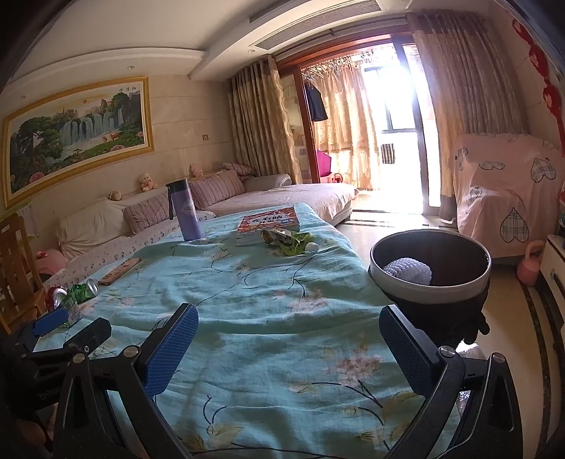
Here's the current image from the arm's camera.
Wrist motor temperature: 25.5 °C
### How far is the spot at pixel (259,153) from me, looking through this camera, in centimetres?
280.4

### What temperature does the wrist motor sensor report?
The wrist motor sensor reports 25.5 °C.

### Given 30 centimeters, is the spot at (288,240) nearer the camera than that?
no

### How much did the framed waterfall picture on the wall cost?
Can't tell from the photo

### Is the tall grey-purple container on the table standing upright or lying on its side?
Standing upright

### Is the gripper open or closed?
The gripper is open.

